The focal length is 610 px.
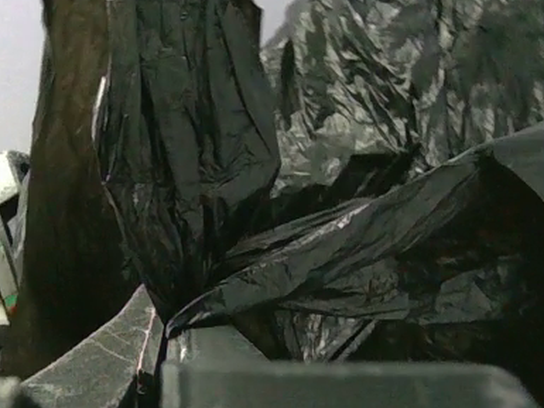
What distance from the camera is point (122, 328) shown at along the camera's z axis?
9.8 centimetres

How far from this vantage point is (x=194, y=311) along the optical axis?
107mm

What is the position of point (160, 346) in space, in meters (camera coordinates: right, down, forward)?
(-0.017, 0.022, 0.093)

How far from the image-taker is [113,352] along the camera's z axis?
0.09 metres

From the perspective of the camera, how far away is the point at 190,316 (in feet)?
0.34

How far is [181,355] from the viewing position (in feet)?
0.29

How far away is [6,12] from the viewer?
601 millimetres

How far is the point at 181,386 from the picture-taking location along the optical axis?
0.03m

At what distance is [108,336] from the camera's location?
0.09 meters

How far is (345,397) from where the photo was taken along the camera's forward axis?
3.3cm
